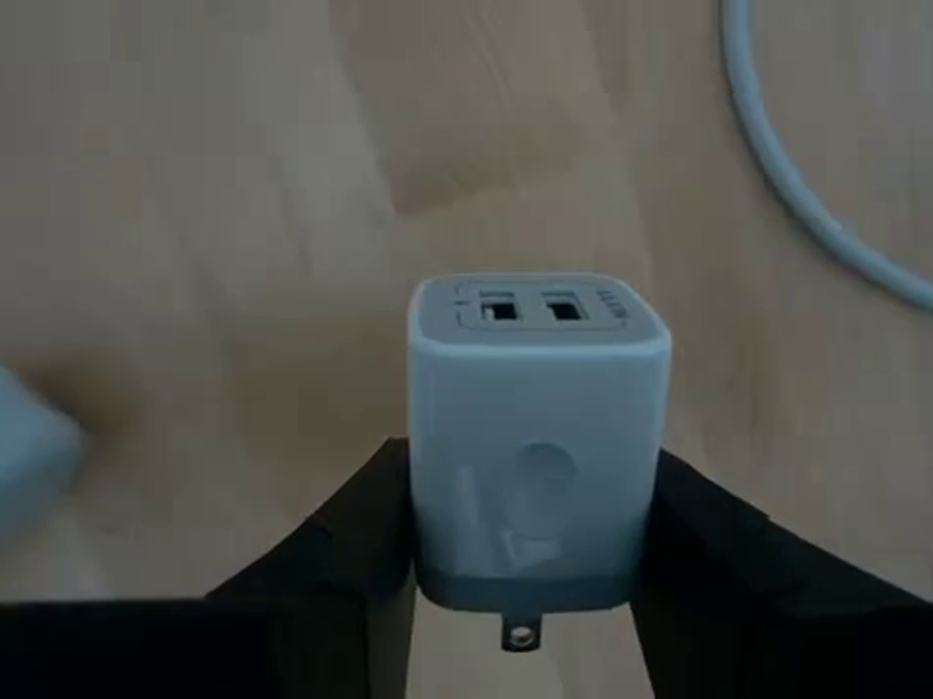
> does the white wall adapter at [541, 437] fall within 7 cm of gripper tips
yes
